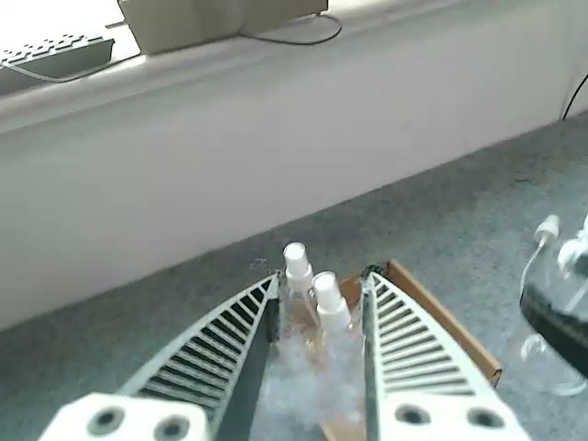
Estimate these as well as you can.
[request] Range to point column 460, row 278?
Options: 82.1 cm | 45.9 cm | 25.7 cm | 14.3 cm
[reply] 45.9 cm
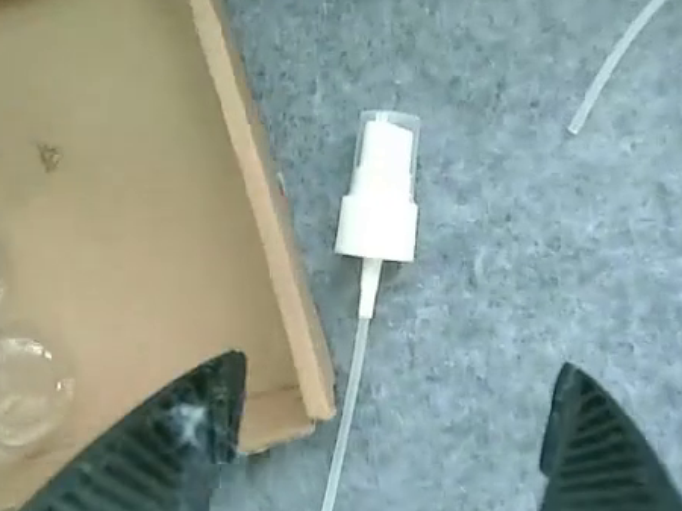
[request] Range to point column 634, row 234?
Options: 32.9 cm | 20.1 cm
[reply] 20.1 cm
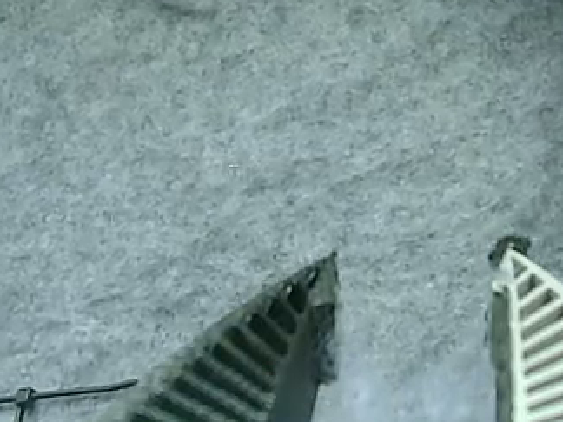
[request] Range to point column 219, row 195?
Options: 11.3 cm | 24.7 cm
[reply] 24.7 cm
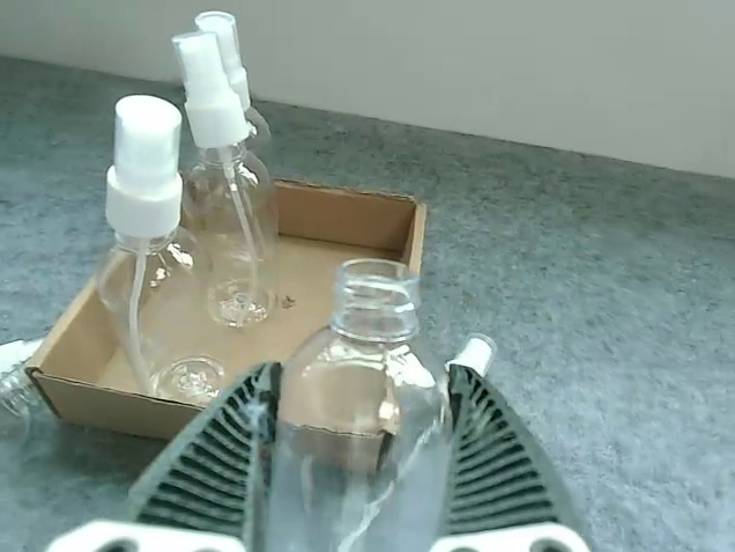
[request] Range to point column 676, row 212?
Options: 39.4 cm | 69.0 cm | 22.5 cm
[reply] 39.4 cm
